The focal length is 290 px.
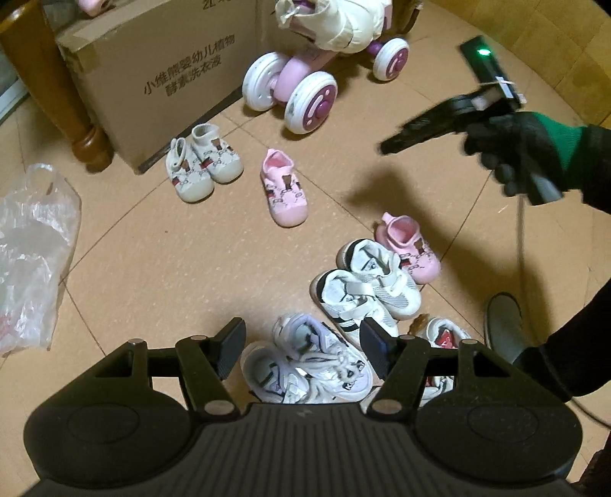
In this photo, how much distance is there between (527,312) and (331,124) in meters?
0.608

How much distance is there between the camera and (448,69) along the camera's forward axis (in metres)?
0.772

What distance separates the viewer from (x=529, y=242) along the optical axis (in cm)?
54.3

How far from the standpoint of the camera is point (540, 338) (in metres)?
0.457

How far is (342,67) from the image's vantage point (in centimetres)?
67.7

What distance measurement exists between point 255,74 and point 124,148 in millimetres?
281

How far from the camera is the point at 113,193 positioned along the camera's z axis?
18.84 inches

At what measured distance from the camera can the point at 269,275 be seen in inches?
17.86

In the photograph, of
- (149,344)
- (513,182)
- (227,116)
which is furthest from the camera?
(227,116)

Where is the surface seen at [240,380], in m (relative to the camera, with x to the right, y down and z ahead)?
(-0.094, 0.188, 0.391)

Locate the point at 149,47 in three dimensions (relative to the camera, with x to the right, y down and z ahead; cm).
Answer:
(-23.8, -32.0, 30.8)

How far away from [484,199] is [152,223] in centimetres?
70.8

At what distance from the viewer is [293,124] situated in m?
0.496

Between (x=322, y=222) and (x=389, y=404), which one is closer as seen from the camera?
(x=389, y=404)

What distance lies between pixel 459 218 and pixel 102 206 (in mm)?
736

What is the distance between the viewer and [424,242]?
17.68 inches

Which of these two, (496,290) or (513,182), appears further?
(496,290)

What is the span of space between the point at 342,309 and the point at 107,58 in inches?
19.90

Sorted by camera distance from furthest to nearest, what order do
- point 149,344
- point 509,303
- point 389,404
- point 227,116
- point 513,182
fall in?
point 227,116, point 509,303, point 149,344, point 513,182, point 389,404

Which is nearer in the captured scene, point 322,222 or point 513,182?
point 513,182

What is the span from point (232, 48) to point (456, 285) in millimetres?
638

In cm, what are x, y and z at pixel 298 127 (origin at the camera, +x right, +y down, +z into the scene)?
(-0.8, -24.0, 50.2)

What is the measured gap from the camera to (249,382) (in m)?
0.340
